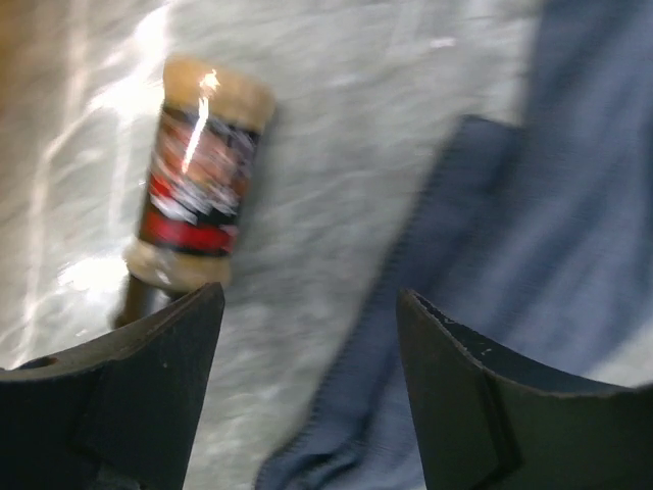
[INFO] straight-line distance the surface at (600, 377) to the surface at (519, 125) (cm): 16.1
[INFO] lens-to-surface at (461, 235) distance (cm): 19.1
[INFO] distance from camera to the surface at (600, 377) (cm): 23.5
